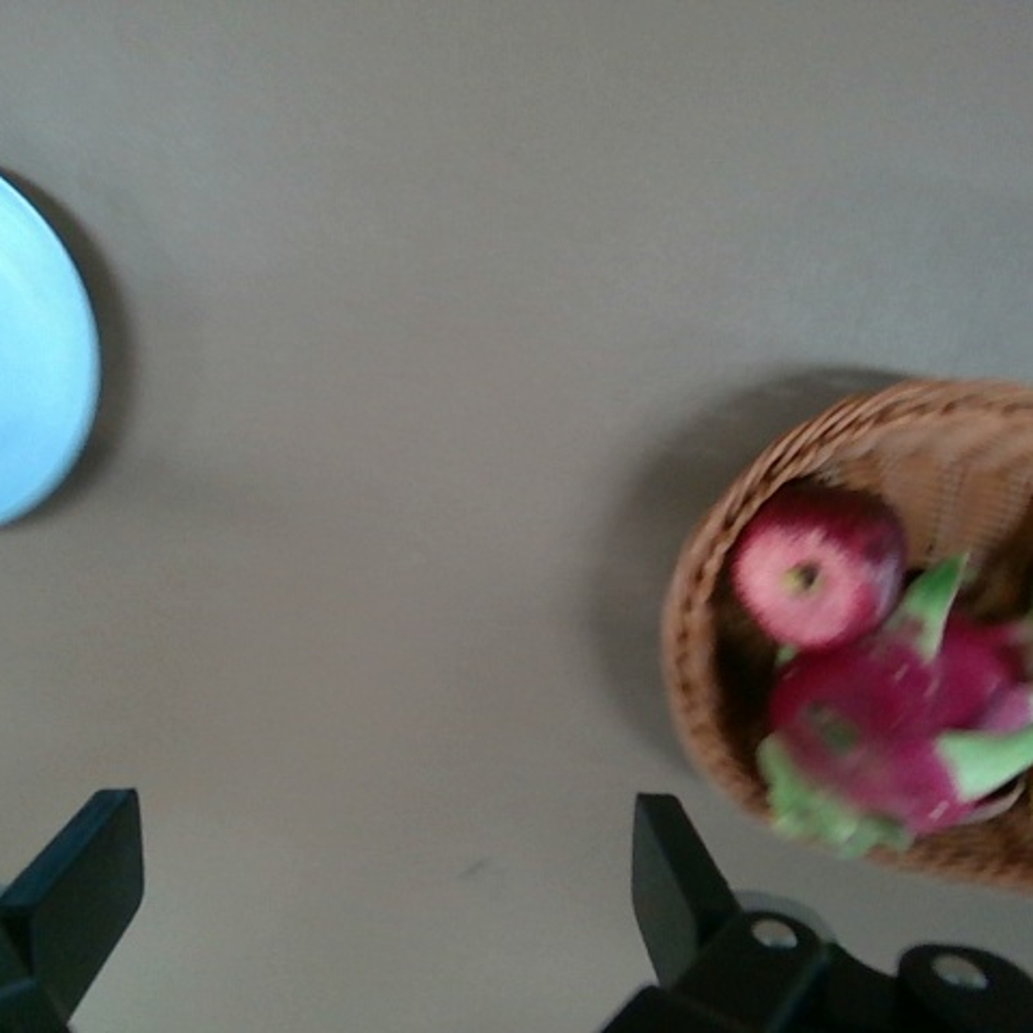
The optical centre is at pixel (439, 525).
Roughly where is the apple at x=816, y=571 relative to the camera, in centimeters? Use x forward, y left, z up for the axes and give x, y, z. [36.0, -16.3, -2.0]
